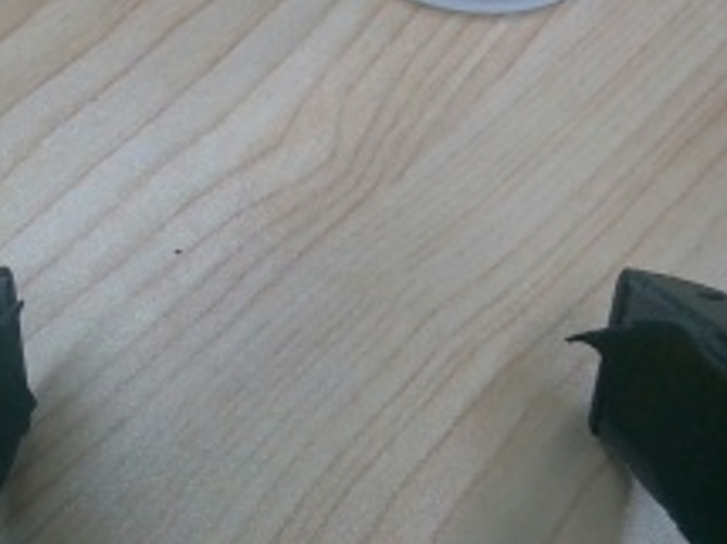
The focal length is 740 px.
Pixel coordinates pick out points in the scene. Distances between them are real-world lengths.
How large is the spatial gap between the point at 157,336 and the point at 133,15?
0.064 m

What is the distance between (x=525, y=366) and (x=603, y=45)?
66 millimetres

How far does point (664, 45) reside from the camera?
14.4cm

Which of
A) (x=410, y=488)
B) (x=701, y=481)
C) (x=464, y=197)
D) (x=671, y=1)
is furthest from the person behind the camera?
(x=671, y=1)

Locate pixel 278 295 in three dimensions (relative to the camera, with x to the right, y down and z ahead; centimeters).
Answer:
(-1.3, 0.4, 10.9)

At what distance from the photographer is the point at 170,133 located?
0.396 feet

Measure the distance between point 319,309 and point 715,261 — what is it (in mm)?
62

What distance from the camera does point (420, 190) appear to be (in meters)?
0.121

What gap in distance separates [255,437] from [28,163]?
0.059 metres

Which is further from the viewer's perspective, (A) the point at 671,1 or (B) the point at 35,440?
(A) the point at 671,1

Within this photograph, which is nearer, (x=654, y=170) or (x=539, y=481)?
(x=539, y=481)

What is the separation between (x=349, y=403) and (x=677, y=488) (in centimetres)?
4.1

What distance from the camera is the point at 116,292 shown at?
0.105m

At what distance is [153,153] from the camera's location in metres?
0.118

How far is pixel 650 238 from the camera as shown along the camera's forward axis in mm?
123

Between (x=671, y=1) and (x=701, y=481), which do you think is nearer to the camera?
(x=701, y=481)

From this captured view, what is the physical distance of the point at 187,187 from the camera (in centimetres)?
11.6

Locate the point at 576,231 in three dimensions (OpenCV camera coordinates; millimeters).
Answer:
(33, -6, 122)

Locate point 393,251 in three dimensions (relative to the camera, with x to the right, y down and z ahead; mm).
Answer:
(4, -3, 115)

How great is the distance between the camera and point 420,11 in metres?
0.141

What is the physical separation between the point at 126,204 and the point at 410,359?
0.050 meters

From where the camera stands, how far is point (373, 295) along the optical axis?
11.1 cm

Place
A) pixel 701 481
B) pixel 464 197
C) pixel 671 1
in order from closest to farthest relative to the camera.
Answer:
pixel 701 481 → pixel 464 197 → pixel 671 1
